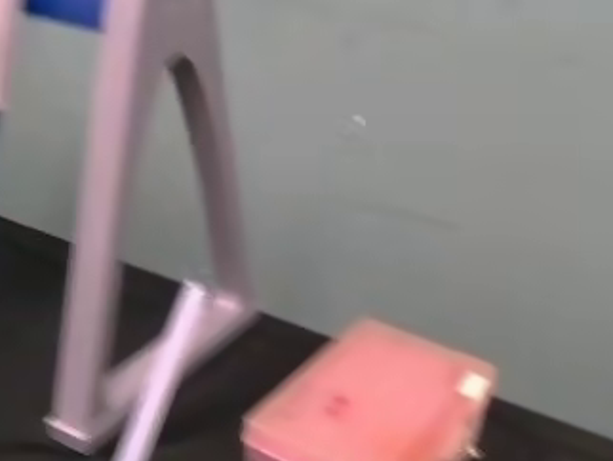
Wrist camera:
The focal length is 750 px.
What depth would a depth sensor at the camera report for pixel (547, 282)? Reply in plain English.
Estimated at 702 millimetres.
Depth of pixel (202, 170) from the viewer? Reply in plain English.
Close to 434 millimetres.
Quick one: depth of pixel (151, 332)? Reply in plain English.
The camera is 494 millimetres from pixel (151, 332).
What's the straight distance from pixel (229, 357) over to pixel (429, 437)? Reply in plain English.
roughly 170 millimetres
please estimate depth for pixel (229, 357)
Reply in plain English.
Maybe 472 millimetres.
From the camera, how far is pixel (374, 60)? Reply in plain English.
That's 708 millimetres.
